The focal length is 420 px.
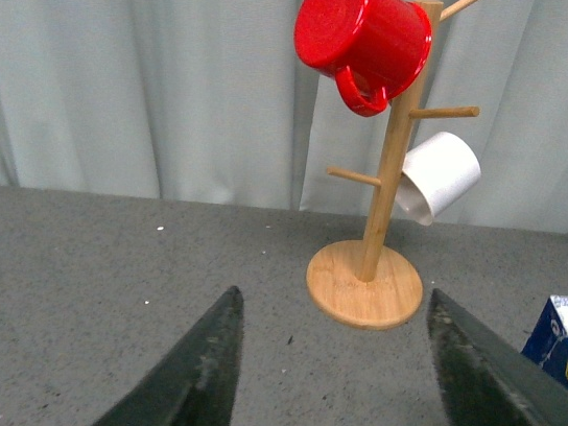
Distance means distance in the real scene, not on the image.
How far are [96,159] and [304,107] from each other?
0.284 meters

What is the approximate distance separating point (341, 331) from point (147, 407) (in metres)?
0.371

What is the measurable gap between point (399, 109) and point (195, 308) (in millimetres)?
274

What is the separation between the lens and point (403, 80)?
29.0cm

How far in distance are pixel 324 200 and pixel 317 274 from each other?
0.136m

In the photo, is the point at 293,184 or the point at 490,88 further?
the point at 293,184

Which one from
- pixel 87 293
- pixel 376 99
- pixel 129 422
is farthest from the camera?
pixel 87 293

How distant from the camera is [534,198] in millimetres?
551

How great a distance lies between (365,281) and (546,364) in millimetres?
263

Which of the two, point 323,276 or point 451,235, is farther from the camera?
point 451,235

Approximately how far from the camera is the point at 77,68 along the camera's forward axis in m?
0.490

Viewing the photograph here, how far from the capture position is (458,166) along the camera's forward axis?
1.261 feet

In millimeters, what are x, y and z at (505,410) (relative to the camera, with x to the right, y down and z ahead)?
(37, 33, 67)

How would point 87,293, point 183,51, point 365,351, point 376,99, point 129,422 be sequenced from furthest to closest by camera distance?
point 183,51
point 87,293
point 365,351
point 376,99
point 129,422

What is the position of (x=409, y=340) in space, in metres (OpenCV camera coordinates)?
(0.126, 0.128, 0.409)

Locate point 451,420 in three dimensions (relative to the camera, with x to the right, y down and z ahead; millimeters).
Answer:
(35, 44, 85)

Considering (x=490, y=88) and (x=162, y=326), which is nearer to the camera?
(x=162, y=326)

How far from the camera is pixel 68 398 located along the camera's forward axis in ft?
1.118

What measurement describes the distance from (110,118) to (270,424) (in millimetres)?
402

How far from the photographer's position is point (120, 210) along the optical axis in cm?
56.0

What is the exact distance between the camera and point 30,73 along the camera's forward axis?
0.502 m

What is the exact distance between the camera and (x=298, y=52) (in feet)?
0.940

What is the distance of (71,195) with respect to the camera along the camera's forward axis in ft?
1.915
